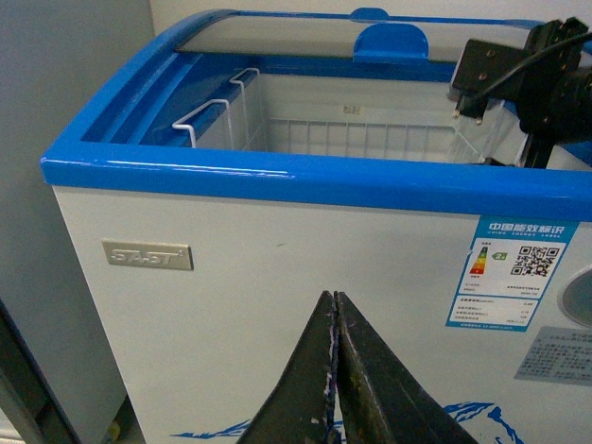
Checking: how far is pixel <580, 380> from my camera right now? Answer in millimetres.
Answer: 314 millimetres
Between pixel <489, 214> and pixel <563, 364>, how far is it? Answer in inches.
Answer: 6.5 inches
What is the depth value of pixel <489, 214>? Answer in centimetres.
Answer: 24.5 centimetres
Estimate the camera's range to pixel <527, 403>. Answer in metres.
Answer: 0.333 metres
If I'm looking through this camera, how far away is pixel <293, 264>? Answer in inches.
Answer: 10.9 inches
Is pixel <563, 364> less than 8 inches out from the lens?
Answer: No
